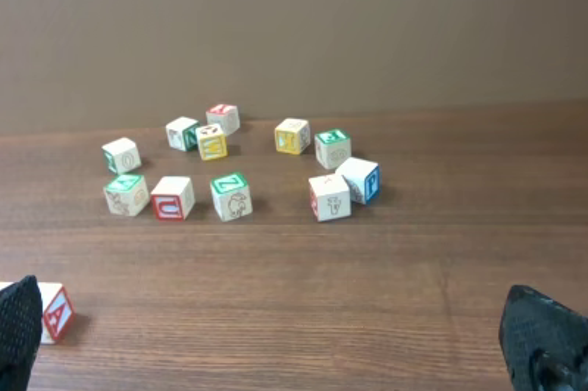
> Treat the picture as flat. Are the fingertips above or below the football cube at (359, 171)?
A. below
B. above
A
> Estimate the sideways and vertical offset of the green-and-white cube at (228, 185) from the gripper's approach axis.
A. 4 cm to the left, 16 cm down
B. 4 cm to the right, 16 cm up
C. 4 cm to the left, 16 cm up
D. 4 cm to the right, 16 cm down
A
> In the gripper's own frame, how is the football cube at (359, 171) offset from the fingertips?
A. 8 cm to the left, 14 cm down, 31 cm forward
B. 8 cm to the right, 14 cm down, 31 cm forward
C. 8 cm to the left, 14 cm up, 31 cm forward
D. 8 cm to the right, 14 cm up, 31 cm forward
B
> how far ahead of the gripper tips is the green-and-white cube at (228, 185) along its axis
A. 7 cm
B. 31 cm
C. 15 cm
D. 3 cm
B
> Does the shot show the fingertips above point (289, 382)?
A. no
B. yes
B
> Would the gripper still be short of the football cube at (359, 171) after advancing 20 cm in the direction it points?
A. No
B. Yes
B
